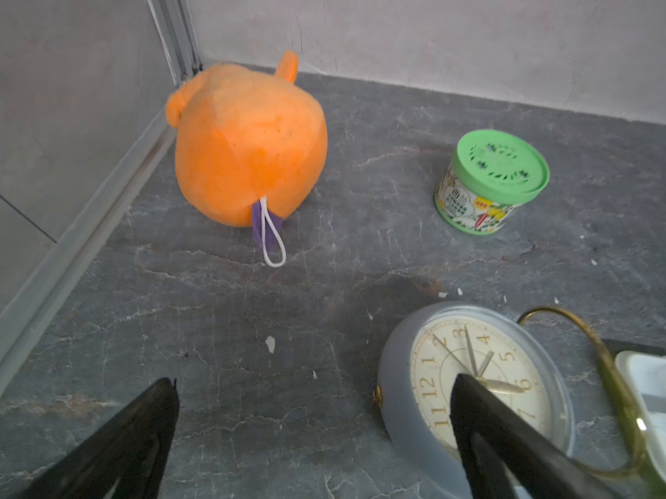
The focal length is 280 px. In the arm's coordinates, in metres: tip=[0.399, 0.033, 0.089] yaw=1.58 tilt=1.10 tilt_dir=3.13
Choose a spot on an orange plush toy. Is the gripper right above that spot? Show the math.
Orange plush toy: at (248, 142)
Spot straight below the gripper: (308, 421)
Offset right in the picture ≈ -0.038 m
Offset up in the picture ≈ 0.125 m
Picture right, in the arm's axes = (cos(yaw), sin(yaw)) = (cos(1.58), sin(1.58)) = (-0.009, 1.000)
Picture up, in the arm's axes = (-sin(yaw), cos(yaw)) = (-1.000, -0.009)
Move = offset right × picture right + offset up × picture up = -0.038 × (-0.009, 1.000) + 0.125 × (-1.000, -0.009) = (-0.125, -0.039) m
Goal = tip + move = (0.399, 0.033) + (-0.125, -0.039) = (0.274, -0.006) m
Distance to move = √((-0.125)² + (-0.039)²) = 0.131 m
Lined up (within 0.02 m)? 0.131 ≥ 0.02, so no
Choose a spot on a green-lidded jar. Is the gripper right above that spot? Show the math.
Green-lidded jar: at (494, 181)
Spot straight below the gripper: (308, 421)
Offset right in the picture ≈ 0.132 m
Offset up in the picture ≈ 0.133 m
Picture right, in the arm's axes = (cos(yaw), sin(yaw)) = (cos(1.58), sin(1.58)) = (-0.009, 1.000)
Picture up, in the arm's axes = (-sin(yaw), cos(yaw)) = (-1.000, -0.009)
Move = offset right × picture right + offset up × picture up = 0.132 × (-0.009, 1.000) + 0.133 × (-1.000, -0.009) = (-0.134, 0.131) m
Goal = tip + move = (0.399, 0.033) + (-0.134, 0.131) = (0.265, 0.164) m
Distance to move = √((-0.134)² + 0.131²) = 0.187 m
Lined up (within 0.02 m)? 0.187 ≥ 0.02, so no
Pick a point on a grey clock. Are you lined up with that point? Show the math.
Grey clock: at (444, 374)
Spot straight below the gripper: (308, 421)
Offset right in the picture ≈ 0.065 m
Offset up in the picture ≈ 0.014 m
Picture right, in the arm's axes = (cos(yaw), sin(yaw)) = (cos(1.58), sin(1.58)) = (-0.009, 1.000)
Picture up, in the arm's axes = (-sin(yaw), cos(yaw)) = (-1.000, -0.009)
Move = offset right × picture right + offset up × picture up = 0.065 × (-0.009, 1.000) + 0.014 × (-1.000, -0.009) = (-0.015, 0.065) m
Goal = tip + move = (0.399, 0.033) + (-0.015, 0.065) = (0.384, 0.098) m
Distance to move = √((-0.015)² + 0.065²) = 0.067 m
Lined up (within 0.02 m)? 0.067 ≥ 0.02, so no
